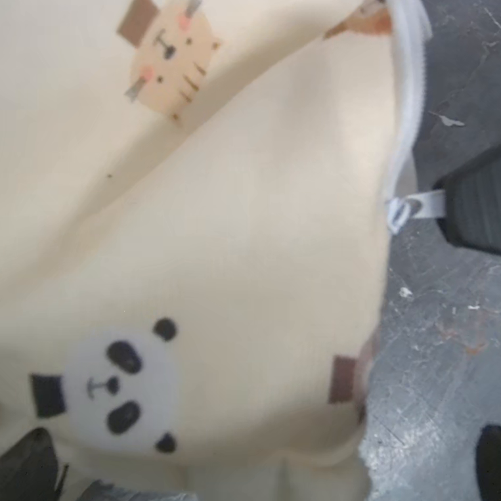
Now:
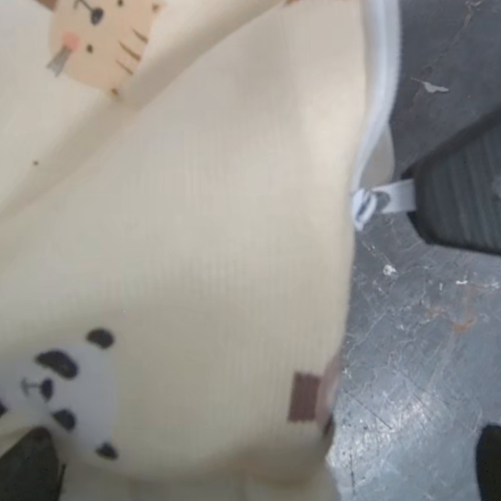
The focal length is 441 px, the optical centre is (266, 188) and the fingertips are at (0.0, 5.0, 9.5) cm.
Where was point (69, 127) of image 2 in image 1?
[136, 147]
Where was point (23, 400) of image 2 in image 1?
[86, 394]
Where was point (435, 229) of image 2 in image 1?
[461, 233]
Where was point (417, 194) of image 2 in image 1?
[446, 202]
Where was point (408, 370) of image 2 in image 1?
[422, 389]
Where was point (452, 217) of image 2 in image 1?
[477, 222]
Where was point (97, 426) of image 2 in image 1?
[155, 411]
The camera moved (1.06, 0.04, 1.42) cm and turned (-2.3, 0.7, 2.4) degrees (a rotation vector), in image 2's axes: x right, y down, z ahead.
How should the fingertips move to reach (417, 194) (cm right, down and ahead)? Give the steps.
Same point in image 1: (446, 202)
Lens distortion: small
With the camera's turn undone = (446, 202) rotated by (2.3, -0.7, -2.4) degrees = (440, 177)
Shift in x = 440 − 417 = 23 px
Pixels from centre = 440 − 266 = 174 px
Depth = (focal length × move right − pixels from centre × move ahead) / shift = (441 × 1.06 − 174 × 1.42) / 23 = (467.46 − 247.08) / 23 = 220.38 / 23 = 9.6 cm
Right of the camera = (x − centre x) × depth / focal length = (417 − 266) × 9.6 / 441 = 3.3 cm
Down from the camera = (y − centre y) × depth / focal length = (194 − 188) × 9.6 / 441 = 0.1 cm
From the fingertips = (right, down, depth) − fingertips = (3.3, 0.1, 9.6) − (0.0, 5.0, 9.5) = (3.3, -4.9, 0.1) cm
If I closed now, would that point be between the fingertips? no
